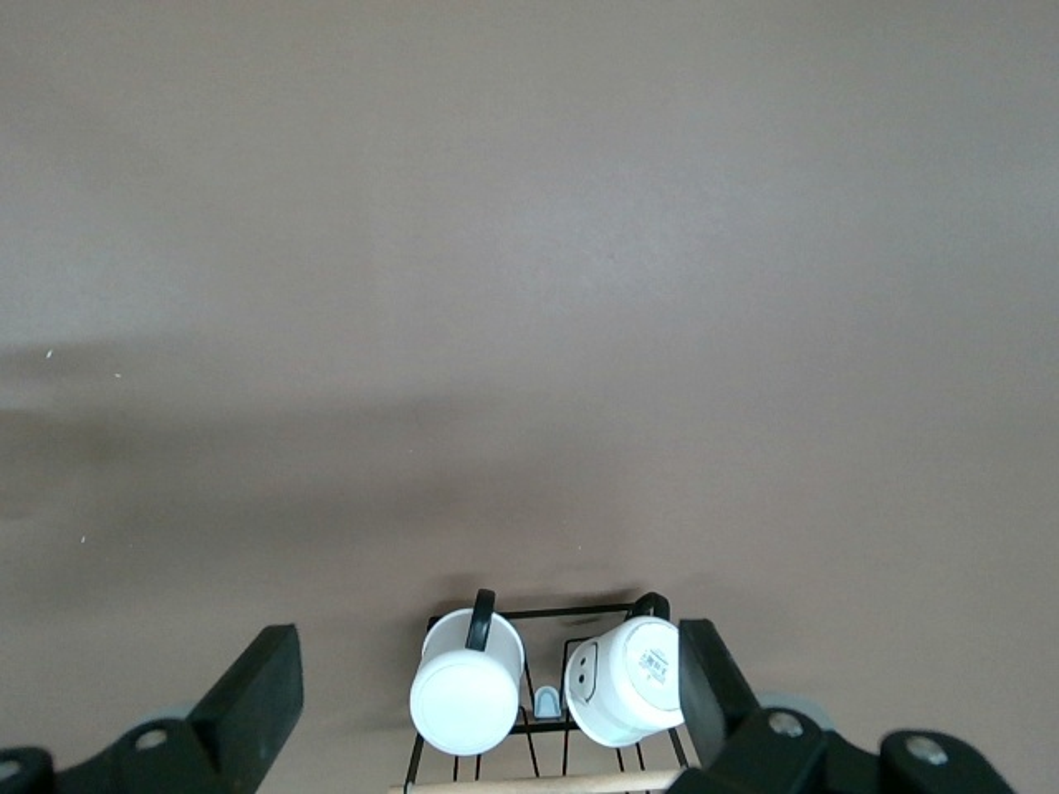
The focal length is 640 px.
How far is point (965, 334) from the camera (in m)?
0.616
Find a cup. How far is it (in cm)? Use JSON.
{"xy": [465, 687], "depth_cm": 51.2}
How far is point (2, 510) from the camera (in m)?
0.631
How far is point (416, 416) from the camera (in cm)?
62.2
